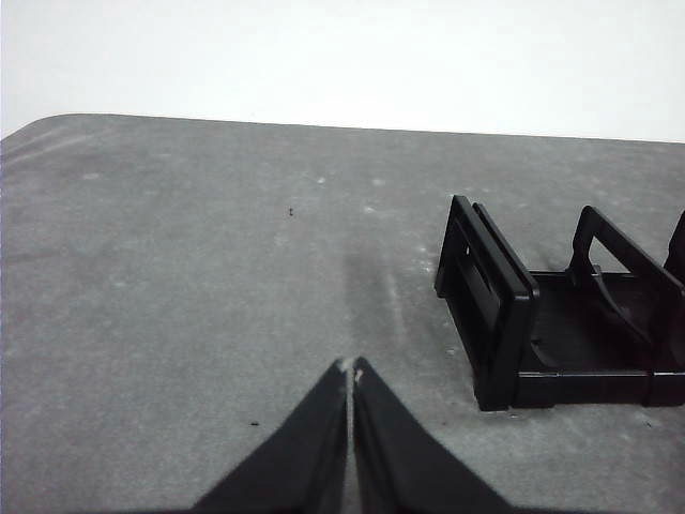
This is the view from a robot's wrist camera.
farther from lens, the spot at pixel <317, 194> or the spot at pixel <91, 316> = spot at pixel <317, 194>
which farther the spot at pixel <210, 102> vs the spot at pixel <117, 316> = spot at pixel <210, 102>
the spot at pixel <444, 319> distance from viewpoint (cm) = 34.6
spatial distance the spot at pixel <444, 319> to the spot at pixel <91, 316> (cm) = 23.9
real distance the spot at pixel <210, 102> to the spot at pixel <117, 316> (cm) = 45.5
which farther the spot at pixel <507, 144> vs the spot at pixel <541, 346> = spot at pixel <507, 144>
